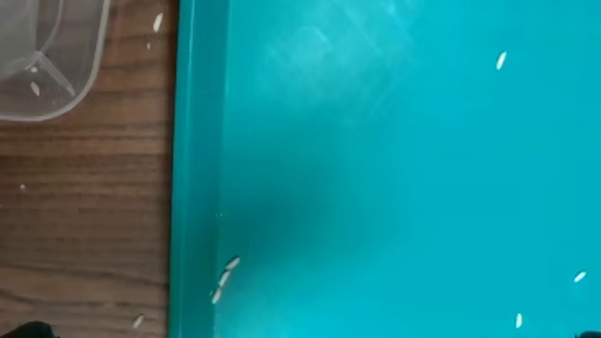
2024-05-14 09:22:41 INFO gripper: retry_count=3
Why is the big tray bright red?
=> The big tray isn't red; it's teal.
Tell me how far into the scene the spot at pixel (93, 66) sits, measured from the camera.
=> 18.4 cm
How far does the teal tray @ (445, 115) lie from the point of view of this shot?
=> 20.9 cm
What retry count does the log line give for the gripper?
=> The log line gives a retry count of 3.
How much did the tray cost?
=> The photo can't show what the tray cost, so I can't tell.
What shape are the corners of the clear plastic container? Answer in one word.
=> Rounded
